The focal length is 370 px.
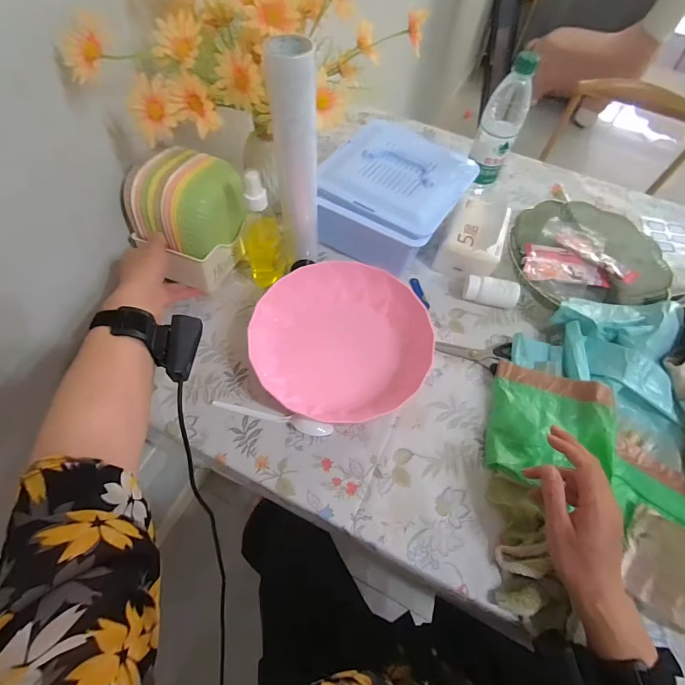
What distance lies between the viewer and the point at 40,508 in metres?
0.254

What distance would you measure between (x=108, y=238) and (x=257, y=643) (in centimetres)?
63.5

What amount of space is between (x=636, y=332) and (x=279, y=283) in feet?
1.617

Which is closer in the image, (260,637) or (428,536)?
(428,536)

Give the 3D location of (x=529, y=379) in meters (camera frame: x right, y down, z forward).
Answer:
(0.253, 0.050, 0.502)

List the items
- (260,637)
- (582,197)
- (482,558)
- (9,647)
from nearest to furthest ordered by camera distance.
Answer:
(9,647)
(482,558)
(260,637)
(582,197)

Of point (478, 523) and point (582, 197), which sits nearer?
point (478, 523)

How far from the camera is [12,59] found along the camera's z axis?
14.92 inches

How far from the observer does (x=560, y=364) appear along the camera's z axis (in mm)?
519

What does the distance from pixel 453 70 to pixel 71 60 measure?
202.3cm

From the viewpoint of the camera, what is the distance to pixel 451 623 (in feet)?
1.906

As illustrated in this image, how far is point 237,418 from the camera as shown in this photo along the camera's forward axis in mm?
482

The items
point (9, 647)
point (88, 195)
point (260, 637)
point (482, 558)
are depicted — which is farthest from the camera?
point (260, 637)

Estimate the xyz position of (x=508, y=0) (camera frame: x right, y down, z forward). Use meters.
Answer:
(0.685, -1.412, 1.533)

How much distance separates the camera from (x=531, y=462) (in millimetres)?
451

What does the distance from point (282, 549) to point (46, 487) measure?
1.543 ft

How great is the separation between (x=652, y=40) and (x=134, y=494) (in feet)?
9.577

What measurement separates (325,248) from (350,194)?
0.122m

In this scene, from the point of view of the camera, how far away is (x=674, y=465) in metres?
0.464

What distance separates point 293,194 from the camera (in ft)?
1.600

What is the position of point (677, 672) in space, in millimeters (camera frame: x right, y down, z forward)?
(292, 287, 323)

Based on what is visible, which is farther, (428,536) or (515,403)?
(515,403)

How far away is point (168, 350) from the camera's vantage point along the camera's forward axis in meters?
0.393
